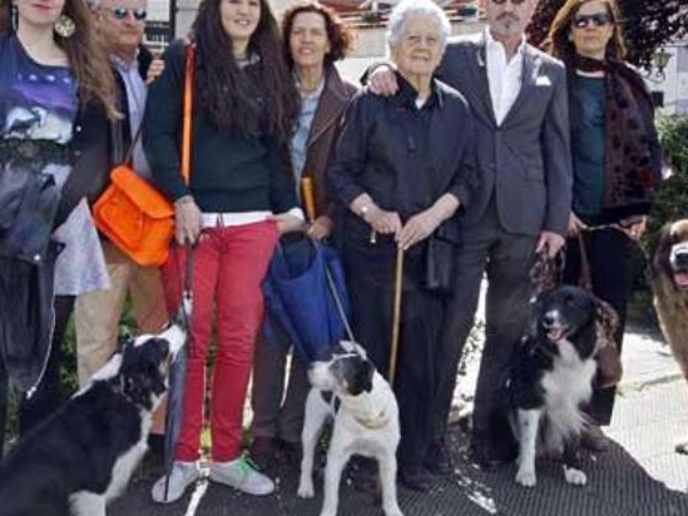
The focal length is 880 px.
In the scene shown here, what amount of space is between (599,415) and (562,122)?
1.67 m

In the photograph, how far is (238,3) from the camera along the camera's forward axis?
12.2ft

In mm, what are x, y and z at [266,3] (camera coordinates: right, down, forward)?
(-336, -1107, 3844)

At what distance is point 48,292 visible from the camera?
3479mm

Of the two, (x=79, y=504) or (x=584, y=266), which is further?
(x=584, y=266)

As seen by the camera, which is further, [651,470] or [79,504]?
[651,470]

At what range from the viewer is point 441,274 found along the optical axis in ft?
13.0

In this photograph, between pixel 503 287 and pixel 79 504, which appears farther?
pixel 503 287

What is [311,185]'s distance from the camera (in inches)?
165

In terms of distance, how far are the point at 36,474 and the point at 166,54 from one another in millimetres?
1774

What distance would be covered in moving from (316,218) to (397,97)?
725 millimetres

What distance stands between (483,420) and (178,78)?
2266 millimetres

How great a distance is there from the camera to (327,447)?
427 centimetres

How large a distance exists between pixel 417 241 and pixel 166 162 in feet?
3.67

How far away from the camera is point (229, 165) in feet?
12.4

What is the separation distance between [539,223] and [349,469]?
1.50 meters

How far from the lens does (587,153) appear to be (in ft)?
14.6

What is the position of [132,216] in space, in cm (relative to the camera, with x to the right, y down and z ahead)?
(-87, -17, 369)

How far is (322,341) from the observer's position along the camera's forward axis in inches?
161

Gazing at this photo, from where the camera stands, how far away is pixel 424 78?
3867 mm

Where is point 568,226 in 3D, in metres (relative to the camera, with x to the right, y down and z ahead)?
(1.09, -0.16, 4.24)
